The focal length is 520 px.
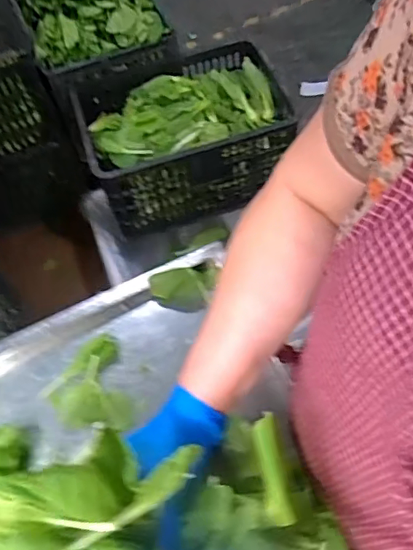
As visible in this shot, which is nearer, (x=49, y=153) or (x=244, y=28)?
(x=49, y=153)

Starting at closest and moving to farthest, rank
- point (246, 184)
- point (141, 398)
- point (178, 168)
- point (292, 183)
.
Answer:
1. point (292, 183)
2. point (141, 398)
3. point (178, 168)
4. point (246, 184)

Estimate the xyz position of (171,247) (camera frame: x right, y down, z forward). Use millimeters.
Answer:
(-103, -81, 1521)

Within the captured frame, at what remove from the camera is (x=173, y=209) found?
1.275 metres

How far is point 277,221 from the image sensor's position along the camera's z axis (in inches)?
16.87

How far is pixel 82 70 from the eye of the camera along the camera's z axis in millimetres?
1234

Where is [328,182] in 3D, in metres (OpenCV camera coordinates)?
(0.094, -0.072, 0.396)

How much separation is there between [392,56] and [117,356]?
19.06 inches

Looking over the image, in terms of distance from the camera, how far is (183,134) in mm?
1194

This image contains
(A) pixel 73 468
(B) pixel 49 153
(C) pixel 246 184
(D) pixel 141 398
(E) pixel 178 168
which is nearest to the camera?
(A) pixel 73 468

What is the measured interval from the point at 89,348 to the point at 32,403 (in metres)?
0.093

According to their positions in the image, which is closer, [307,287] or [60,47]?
[307,287]

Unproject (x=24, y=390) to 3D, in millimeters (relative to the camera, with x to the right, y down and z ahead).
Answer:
(-224, 142, 646)

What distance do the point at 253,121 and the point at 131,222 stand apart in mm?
382

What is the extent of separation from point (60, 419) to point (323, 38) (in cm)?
191.5

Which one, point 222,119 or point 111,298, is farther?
point 222,119

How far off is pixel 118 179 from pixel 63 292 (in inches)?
18.15

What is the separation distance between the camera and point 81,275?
1.496 metres

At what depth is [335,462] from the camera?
0.430 metres

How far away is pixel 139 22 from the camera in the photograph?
119.5 centimetres

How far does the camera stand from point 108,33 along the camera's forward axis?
1198mm

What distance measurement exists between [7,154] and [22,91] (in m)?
0.196

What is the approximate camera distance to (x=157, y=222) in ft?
4.208
